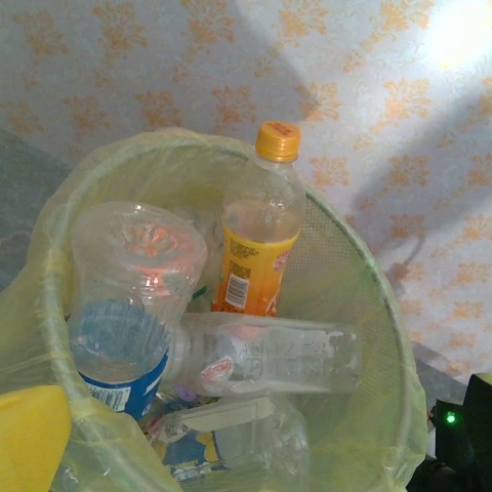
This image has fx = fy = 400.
To shift a digital zoom from framing the blue-labelled bottle @ (122, 354) to framing the orange-capped bottle @ (262, 227), which horizontal direction must the view pan in the image, right or left?

right

A helper must lay a rope straight from the camera to one object. Which requires the shortest rope, the orange-capped bottle @ (262, 227) or the blue-labelled bottle @ (122, 354)?

the blue-labelled bottle

Reading the image from left to right, which do you come to first, the orange-capped bottle @ (262, 227) or the blue-labelled bottle @ (122, 354)?

the blue-labelled bottle

If the arm drove the camera straight at either of the blue-labelled bottle @ (122, 354) or the orange-capped bottle @ (262, 227) at the same speed, which would leave more time to stop before impact?

the orange-capped bottle

